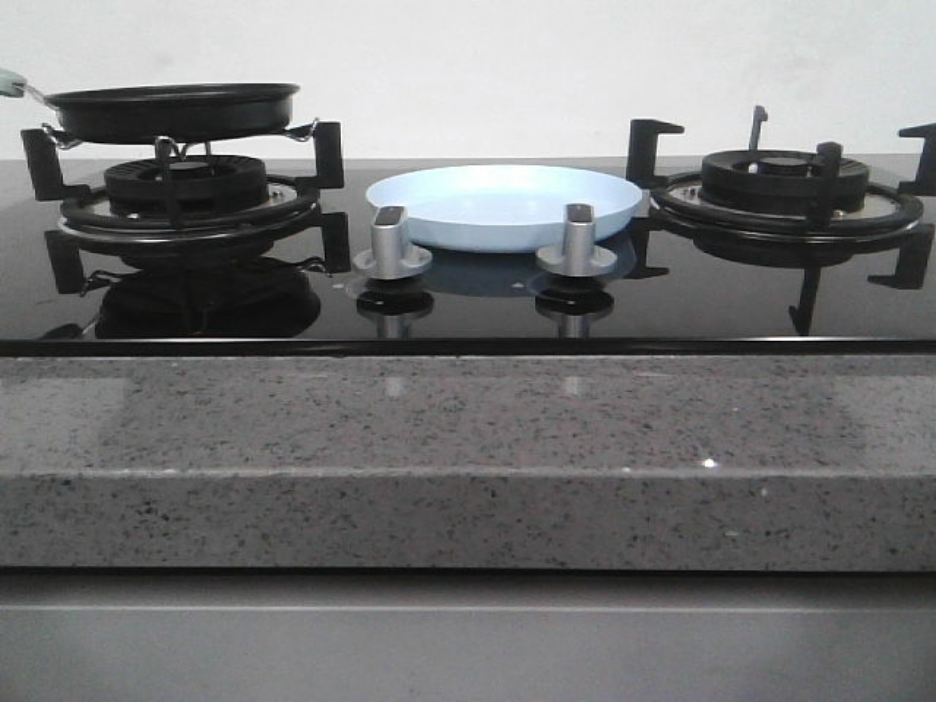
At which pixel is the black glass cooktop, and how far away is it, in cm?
(474, 303), 86.1 cm
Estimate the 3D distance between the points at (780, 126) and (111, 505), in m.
0.755
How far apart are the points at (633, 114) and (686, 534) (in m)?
0.619
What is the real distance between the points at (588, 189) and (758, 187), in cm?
11.8
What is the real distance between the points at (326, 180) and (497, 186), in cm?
13.2
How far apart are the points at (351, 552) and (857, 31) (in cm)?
76.9
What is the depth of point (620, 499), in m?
0.236
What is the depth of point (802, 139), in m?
0.773
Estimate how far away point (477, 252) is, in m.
0.418
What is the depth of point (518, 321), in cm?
85.9
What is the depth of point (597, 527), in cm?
24.0
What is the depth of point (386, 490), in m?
0.236
